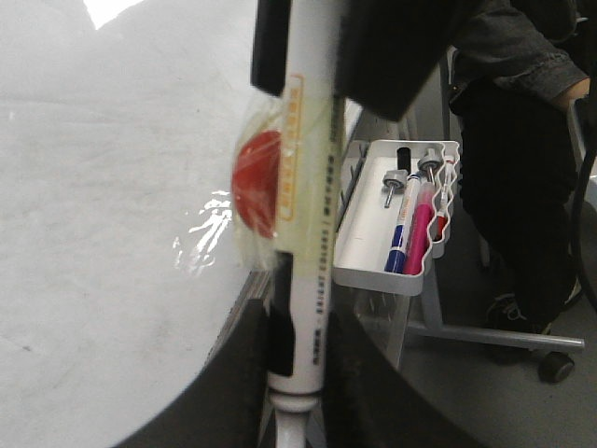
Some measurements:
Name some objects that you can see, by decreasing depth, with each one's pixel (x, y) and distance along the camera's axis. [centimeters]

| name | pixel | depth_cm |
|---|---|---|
| black shoe | [505, 314] | 112.6 |
| white plastic tray | [367, 230] | 47.6 |
| pink marker | [418, 245] | 43.1 |
| blue and white marker | [396, 259] | 42.5 |
| clear plastic bag | [256, 154] | 11.5 |

